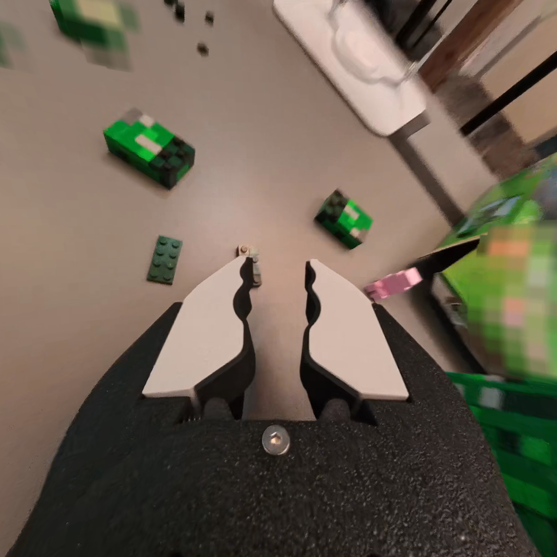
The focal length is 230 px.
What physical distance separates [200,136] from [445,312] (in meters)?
0.30

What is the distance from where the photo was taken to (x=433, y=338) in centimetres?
23.9

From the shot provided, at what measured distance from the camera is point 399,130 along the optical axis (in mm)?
327

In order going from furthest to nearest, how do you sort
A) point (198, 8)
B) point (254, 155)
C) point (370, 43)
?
point (370, 43)
point (198, 8)
point (254, 155)

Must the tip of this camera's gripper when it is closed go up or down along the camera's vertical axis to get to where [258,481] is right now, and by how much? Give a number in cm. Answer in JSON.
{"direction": "down", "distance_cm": 4.8}

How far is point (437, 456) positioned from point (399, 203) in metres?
0.29

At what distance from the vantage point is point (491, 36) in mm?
2269

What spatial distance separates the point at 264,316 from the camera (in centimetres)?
17.8

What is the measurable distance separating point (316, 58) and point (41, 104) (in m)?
0.29

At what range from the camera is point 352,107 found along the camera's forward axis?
0.984 ft

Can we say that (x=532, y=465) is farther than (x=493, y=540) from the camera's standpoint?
Yes

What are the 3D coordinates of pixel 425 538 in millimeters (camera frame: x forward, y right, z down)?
(38, 24, 42)

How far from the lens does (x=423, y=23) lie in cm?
234.5

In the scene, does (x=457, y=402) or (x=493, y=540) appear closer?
(x=493, y=540)

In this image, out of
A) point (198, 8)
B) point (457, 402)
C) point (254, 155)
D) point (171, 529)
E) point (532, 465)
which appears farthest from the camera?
point (198, 8)

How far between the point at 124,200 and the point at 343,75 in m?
0.32

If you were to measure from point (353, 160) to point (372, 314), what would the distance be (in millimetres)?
242

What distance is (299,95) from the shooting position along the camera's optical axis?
0.27 m

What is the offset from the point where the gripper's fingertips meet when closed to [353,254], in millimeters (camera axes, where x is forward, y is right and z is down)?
(87, 73, -14)

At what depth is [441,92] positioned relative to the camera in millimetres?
2115

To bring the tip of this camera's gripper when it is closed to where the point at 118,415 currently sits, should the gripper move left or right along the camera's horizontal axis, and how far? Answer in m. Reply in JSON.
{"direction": "left", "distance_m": 0.039}

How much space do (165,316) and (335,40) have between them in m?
0.42

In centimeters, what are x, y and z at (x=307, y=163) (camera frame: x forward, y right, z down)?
(24.1, 3.0, -11.9)

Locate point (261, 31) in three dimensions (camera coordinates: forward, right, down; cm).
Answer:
(27.1, -2.0, -28.6)

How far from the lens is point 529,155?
2536mm

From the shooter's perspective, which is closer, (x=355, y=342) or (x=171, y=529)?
(x=171, y=529)

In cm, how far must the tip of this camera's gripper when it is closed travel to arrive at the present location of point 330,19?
40.7
